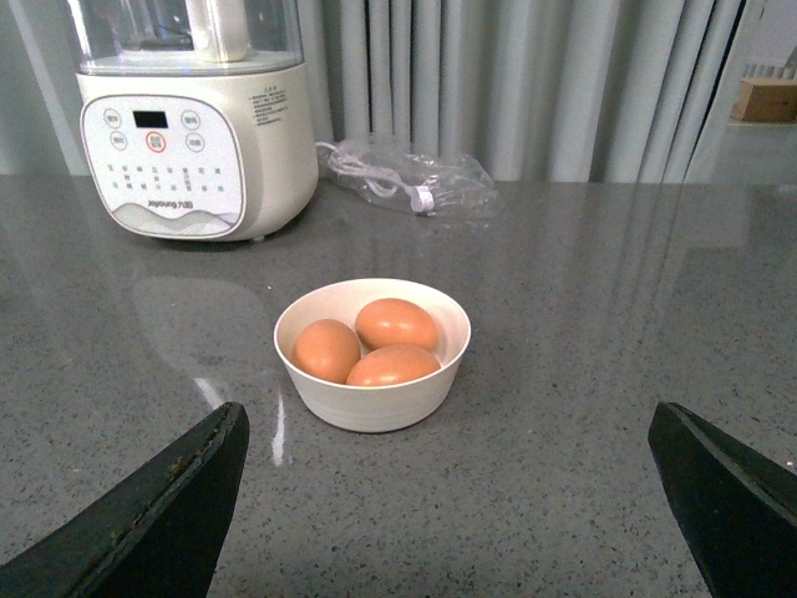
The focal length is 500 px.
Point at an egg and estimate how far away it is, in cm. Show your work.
Pixel: (328, 345)
Endpoints: (300, 333), (353, 366)
Size in the image = sqrt((353 - 300)^2 + (366 - 333)^2) = 62 px
Real size ≈ 3.9 cm
Distance from the camera = focal length * real size / size in the image = 500 * 3.9 / 62 = 31.5 cm
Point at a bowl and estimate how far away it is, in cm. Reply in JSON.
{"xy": [400, 405], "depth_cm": 26.9}
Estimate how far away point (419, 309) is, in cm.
33.1
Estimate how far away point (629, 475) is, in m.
0.260
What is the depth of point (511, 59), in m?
0.639
